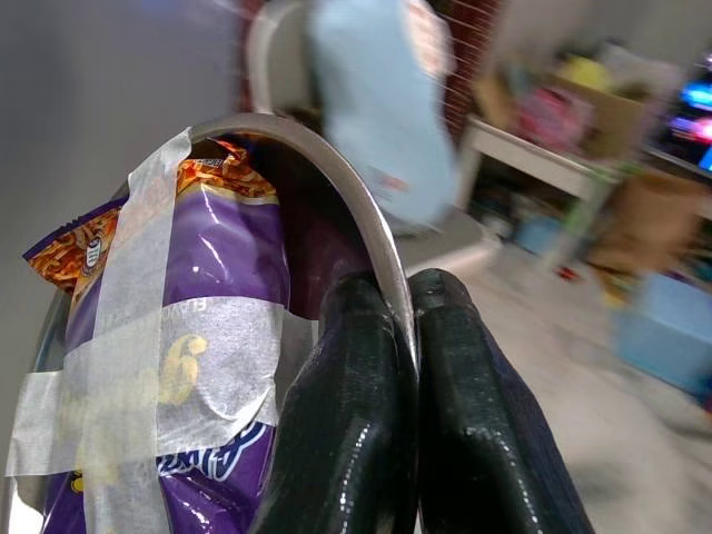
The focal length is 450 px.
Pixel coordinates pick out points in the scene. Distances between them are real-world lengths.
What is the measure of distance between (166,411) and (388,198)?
2.384 ft

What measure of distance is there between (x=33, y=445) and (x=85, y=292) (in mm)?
50

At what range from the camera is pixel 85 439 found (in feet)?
0.394

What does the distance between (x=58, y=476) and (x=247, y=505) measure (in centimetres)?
6.9

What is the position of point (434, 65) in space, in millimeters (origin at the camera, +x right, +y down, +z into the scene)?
(154, -387, 887)

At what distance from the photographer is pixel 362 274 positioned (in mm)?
89

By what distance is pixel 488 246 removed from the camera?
88.1 centimetres

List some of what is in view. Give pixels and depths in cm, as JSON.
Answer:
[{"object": "bowl", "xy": [334, 167], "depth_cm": 10.4}]

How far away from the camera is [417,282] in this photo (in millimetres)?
88

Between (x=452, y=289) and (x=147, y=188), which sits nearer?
(x=452, y=289)

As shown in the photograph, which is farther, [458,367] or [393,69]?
[393,69]

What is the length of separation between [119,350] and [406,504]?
3.55 inches

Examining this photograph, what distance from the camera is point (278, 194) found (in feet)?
0.445

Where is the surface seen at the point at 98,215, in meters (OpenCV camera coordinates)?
(-0.091, -0.016, 0.158)

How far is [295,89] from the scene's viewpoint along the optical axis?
0.795 m

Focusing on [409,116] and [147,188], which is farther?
[409,116]

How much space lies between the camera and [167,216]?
0.129m

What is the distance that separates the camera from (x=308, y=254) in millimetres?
129
